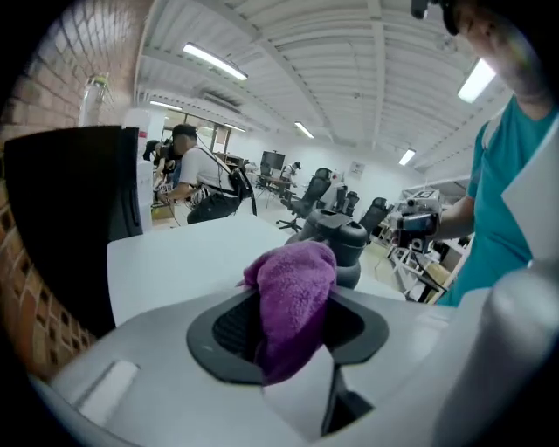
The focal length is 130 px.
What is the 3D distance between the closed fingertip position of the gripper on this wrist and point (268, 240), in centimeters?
39.4

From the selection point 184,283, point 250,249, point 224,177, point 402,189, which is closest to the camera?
point 184,283

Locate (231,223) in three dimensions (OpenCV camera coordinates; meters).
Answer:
(-0.212, 0.009, 0.538)

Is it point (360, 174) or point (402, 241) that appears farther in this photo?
point (360, 174)

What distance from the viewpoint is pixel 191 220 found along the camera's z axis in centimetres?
95.7

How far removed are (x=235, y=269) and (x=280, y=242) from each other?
226 millimetres

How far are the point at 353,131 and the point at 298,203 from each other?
3433mm

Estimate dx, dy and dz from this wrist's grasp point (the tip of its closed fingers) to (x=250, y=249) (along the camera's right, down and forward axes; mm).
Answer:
(-112, 39, 310)

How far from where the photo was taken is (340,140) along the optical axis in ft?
13.58

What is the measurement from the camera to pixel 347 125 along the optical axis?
310.5 cm

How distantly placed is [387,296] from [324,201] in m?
4.19

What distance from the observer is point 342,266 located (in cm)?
16.1

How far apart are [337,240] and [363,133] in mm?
4637

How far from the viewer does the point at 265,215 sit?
2.86 m

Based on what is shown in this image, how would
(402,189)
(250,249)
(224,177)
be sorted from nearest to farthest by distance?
(250,249)
(224,177)
(402,189)

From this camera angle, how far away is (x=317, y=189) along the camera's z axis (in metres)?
1.88

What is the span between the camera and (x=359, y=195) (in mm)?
4127

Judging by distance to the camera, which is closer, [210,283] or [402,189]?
[210,283]

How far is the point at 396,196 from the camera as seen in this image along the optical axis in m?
3.53

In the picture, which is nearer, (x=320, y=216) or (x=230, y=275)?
(x=320, y=216)

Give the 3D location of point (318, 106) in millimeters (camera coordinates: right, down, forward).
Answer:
(892, -2832, 2620)

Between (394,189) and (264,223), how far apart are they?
16.083ft

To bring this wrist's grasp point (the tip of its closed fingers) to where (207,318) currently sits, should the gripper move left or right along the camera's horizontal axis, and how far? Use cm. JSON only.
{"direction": "left", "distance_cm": 5.0}

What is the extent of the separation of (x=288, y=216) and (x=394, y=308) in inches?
123.71

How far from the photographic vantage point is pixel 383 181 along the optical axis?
3677 millimetres

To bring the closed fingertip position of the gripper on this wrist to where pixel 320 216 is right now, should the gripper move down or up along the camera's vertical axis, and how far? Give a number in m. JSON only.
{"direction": "up", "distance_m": 0.059}

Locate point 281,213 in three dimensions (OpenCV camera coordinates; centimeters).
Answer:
(-1.4, -18.7, 323.2)
